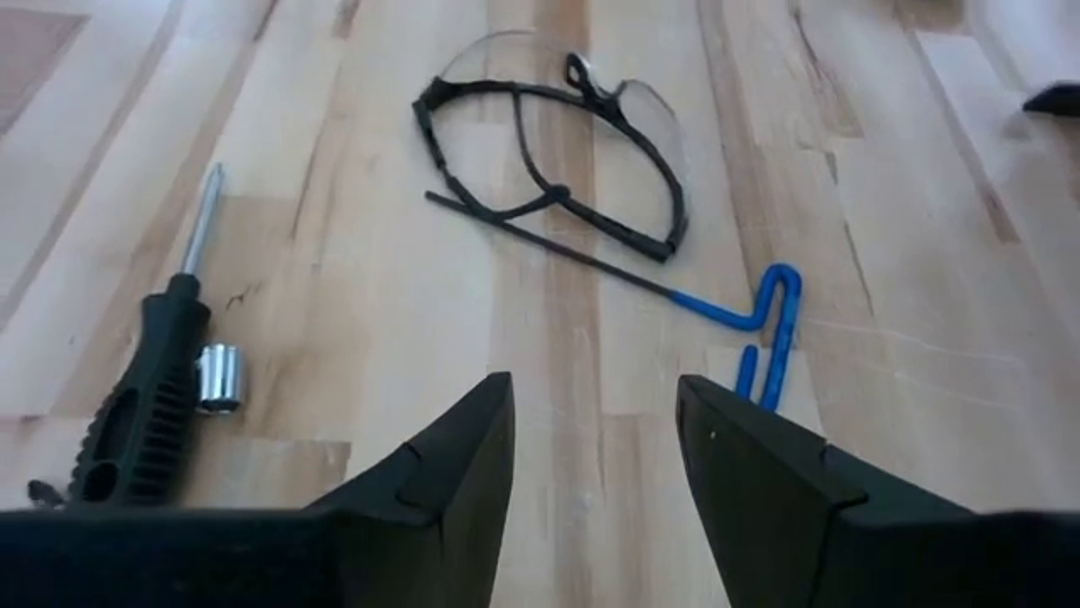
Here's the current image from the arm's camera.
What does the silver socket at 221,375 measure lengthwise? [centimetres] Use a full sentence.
Judging from the image, the silver socket at 221,375 is about 2.4 cm long.

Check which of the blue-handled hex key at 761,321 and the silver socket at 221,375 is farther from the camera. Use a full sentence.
Comparing the silver socket at 221,375 and the blue-handled hex key at 761,321, the more distant object is the blue-handled hex key.

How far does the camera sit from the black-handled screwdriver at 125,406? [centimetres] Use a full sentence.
The camera is separated from the black-handled screwdriver at 125,406 by 17.0 cm.

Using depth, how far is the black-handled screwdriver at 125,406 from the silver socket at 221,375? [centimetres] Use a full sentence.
The Euclidean distance from the black-handled screwdriver at 125,406 to the silver socket at 221,375 measures 2.8 cm.

